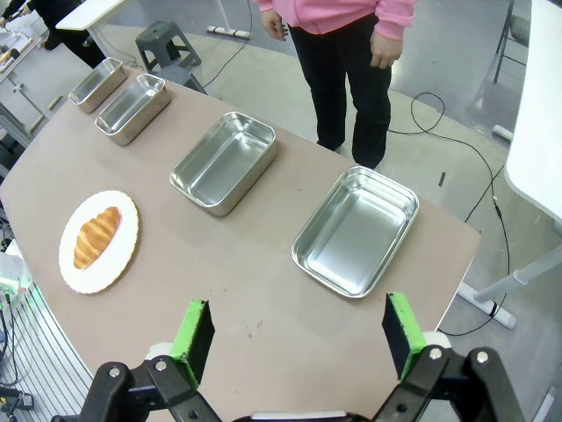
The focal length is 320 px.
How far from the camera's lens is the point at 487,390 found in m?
0.07

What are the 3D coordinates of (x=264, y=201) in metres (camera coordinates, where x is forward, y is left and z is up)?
(0.538, 0.029, 0.026)

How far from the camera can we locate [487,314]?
3.550 ft

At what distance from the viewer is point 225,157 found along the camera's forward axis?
0.59 m

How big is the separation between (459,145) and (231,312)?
151.0 cm

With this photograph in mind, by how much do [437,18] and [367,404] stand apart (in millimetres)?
2638

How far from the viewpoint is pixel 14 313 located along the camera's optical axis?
68.7 cm

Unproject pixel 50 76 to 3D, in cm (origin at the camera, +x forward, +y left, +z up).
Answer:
(246.9, 243.2, 148.4)

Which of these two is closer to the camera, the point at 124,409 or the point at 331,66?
the point at 124,409

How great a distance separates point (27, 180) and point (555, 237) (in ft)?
6.95

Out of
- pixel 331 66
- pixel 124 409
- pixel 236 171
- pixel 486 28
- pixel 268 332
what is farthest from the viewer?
pixel 486 28

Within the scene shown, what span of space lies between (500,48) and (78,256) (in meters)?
2.61

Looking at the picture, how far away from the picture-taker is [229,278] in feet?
1.60

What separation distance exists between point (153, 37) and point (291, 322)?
6.784 feet

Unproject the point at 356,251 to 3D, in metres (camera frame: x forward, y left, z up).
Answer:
(0.467, -0.113, -0.051)

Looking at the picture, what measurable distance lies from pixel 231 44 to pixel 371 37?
1750 millimetres

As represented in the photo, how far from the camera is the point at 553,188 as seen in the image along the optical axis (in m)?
0.43

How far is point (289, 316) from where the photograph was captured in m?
0.45

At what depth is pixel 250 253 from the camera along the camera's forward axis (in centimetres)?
50.0

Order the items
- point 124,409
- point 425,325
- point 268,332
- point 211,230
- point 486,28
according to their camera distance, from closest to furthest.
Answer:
point 124,409 → point 425,325 → point 268,332 → point 211,230 → point 486,28

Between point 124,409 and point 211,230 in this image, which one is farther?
point 211,230

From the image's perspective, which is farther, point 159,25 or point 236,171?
point 159,25

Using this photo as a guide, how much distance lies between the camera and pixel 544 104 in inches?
20.12
